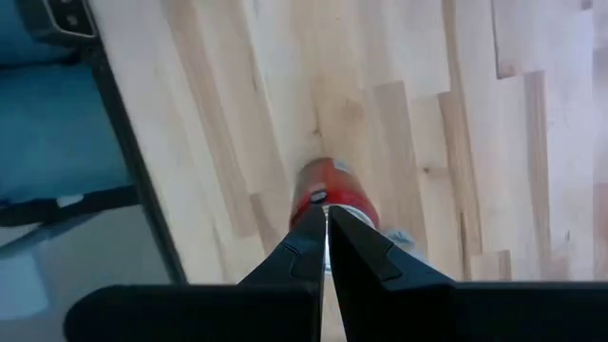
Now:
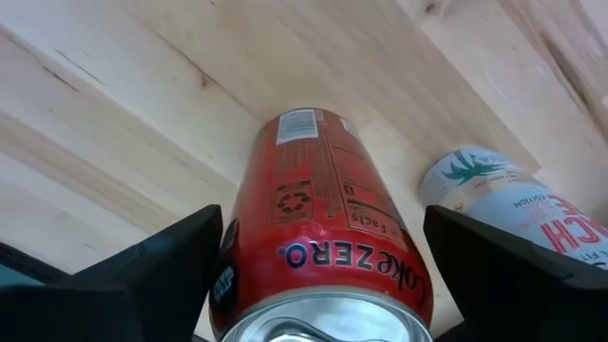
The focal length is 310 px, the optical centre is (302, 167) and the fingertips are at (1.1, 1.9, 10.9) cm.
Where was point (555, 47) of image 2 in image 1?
[463, 221]
